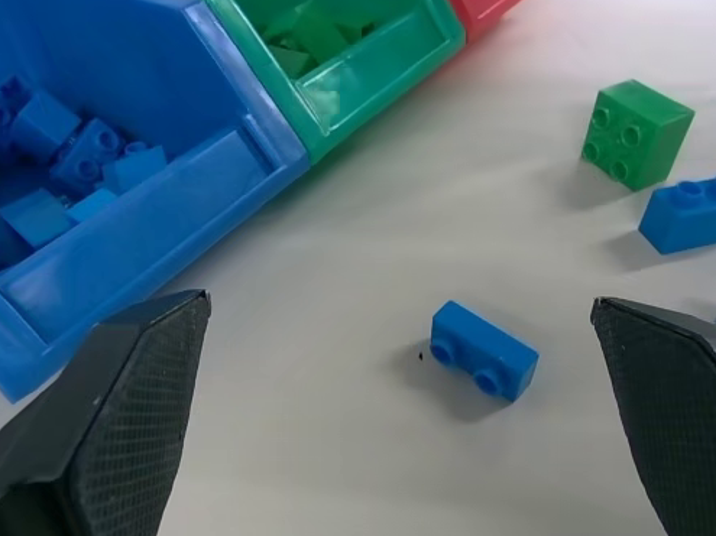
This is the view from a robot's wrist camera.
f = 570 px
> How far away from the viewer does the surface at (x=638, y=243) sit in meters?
0.217 metres.
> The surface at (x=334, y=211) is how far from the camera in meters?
0.237 metres.
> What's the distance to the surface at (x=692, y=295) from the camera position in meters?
0.194 metres.
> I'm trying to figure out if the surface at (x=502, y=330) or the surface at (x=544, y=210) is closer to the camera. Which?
The surface at (x=502, y=330).
